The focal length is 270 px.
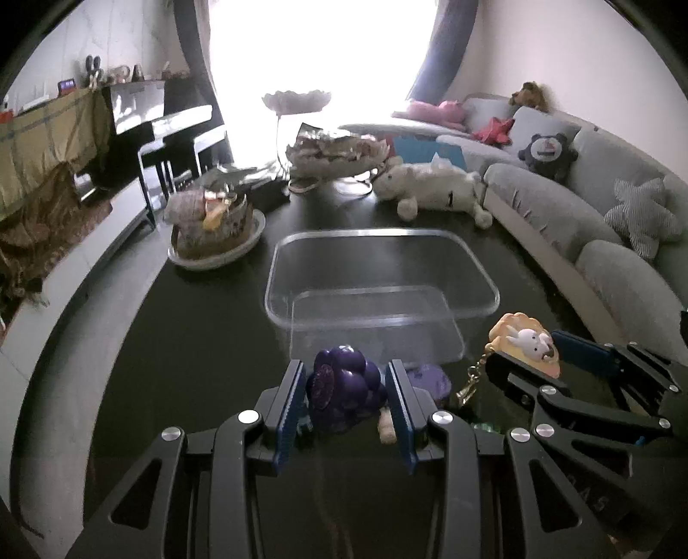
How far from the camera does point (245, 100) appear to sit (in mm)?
1960

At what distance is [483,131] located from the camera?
1574 millimetres

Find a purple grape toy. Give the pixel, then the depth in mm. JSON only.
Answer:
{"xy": [344, 394], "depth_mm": 92}

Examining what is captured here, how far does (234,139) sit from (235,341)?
2.781 meters

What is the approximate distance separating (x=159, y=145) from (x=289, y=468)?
7.639 feet

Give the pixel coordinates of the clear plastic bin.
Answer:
[489,297]

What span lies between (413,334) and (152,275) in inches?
51.41

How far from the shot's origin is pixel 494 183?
105.3cm

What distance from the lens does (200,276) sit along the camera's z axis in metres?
0.411

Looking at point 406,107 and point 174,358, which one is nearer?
point 174,358

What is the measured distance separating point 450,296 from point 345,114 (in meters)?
2.604

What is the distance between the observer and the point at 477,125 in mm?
1727

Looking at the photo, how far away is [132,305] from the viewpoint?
911 millimetres

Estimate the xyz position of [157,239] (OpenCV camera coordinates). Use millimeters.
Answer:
(-1157, -366, 1312)

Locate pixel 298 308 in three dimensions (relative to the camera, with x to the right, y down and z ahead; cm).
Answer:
(-6.3, 1.4, 35.8)

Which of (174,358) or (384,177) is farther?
(384,177)

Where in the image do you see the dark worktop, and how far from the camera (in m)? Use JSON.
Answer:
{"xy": [206, 327], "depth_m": 0.332}

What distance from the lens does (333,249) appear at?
33.7 cm

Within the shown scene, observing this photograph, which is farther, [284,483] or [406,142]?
[406,142]

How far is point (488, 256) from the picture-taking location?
45.9cm
